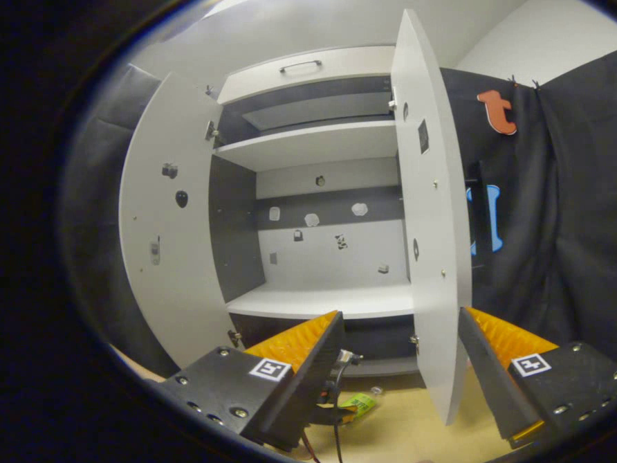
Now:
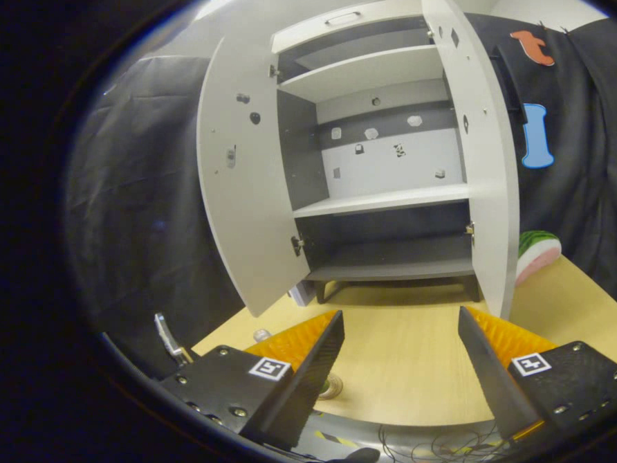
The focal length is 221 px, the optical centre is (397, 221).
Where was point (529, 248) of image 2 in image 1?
hidden
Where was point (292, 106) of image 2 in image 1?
[228, 177]
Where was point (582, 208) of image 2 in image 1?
[532, 285]
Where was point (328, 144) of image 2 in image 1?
[265, 225]
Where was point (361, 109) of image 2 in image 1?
[304, 188]
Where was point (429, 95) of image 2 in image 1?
[378, 179]
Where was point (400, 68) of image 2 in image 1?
[351, 147]
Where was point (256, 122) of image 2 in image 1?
[182, 204]
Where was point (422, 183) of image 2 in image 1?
[364, 280]
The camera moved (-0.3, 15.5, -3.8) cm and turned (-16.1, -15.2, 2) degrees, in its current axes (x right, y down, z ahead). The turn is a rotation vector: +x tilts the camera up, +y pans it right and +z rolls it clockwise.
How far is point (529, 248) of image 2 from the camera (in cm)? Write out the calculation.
Match in image 1: hidden, so can't triangulate
Estimated depth ≈ 61.5 cm
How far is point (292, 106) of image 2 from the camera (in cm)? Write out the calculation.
Match in image 1: (228, 177)
Lens distortion: too large to triangulate
Estimated depth ≈ 56.6 cm
